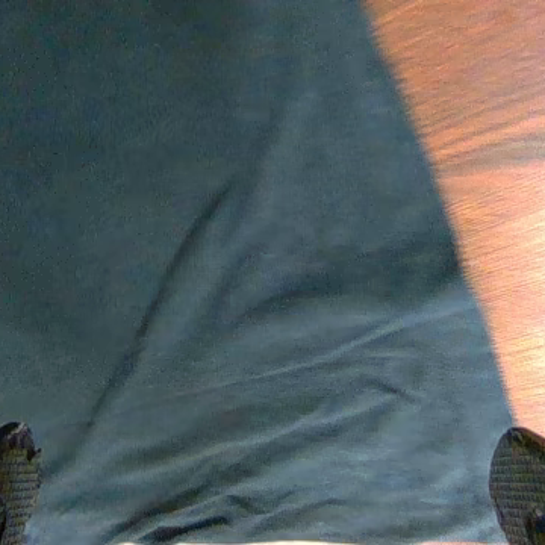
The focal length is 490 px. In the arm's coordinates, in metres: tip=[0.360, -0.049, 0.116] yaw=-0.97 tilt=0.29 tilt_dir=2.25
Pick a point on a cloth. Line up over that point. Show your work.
Cloth: at (120, 244)
Going straight down, the gripper lands at: (352, 228)
Offset right in the picture ≈ -0.112 m
Offset up in the picture ≈ -0.022 m
Picture right, in the arm's axes = (cos(yaw), sin(yaw)) = (cos(-0.97), sin(-0.97)) = (0.565, -0.825)
Picture up, in the arm's axes = (-sin(yaw), cos(yaw)) = (0.825, 0.565)
Move = offset right · picture right + offset up · picture up = -0.112 · (0.565, -0.825) + (-0.022) · (0.825, 0.565) = (-0.081, 0.080) m
Target = tip + move = (0.360, -0.049) + (-0.081, 0.080) = (0.279, 0.031) m
Distance to move = √((-0.081)² + 0.080²) = 0.114 m
Lined up before moving (within 0.02 m)? 0.114 ≥ 0.02, so no
